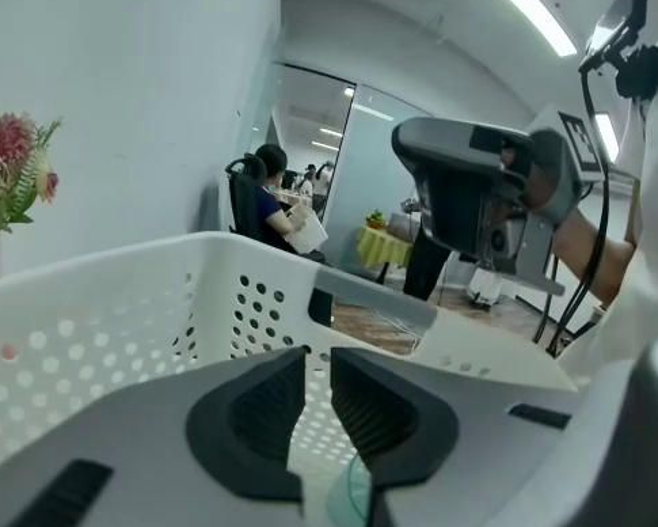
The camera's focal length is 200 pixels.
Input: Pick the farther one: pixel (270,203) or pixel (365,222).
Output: Pixel (365,222) lies farther out.
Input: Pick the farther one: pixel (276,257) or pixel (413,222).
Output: Pixel (413,222) lies farther out.
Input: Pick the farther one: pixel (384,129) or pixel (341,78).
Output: Pixel (384,129) lies farther out.
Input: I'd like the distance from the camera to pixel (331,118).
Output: About 220 centimetres.
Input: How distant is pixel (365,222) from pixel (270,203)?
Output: 178 centimetres or so.
